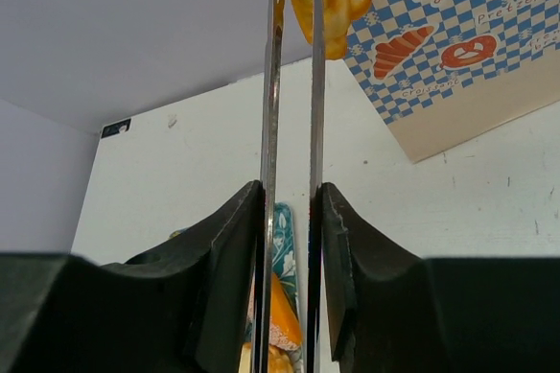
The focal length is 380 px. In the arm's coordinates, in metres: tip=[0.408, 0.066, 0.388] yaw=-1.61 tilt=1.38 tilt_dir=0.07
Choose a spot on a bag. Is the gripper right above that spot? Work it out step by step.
Bag: at (478, 34)
Spot straight below the gripper: (462, 287)
Gap right in the picture ≈ 0.081 m
Gap up in the picture ≈ 0.189 m
Picture right, in the arm's axes = (cos(yaw), sin(yaw)) = (cos(-1.61), sin(-1.61)) = (-0.039, -0.999)
Picture up, in the arm's axes = (-sin(yaw), cos(yaw)) = (0.999, -0.039)
Move = gap right * picture right + gap up * picture up = 0.081 * (-0.039, -0.999) + 0.189 * (0.999, -0.039) = (0.186, -0.088) m
Goal = tip + move = (0.408, 0.066) + (0.186, -0.088) = (0.594, -0.022) m
Distance to move = sqrt(0.186^2 + (-0.088)^2) = 0.206 m
Lined up (within 0.02 m)? 0.206 >= 0.02, so no
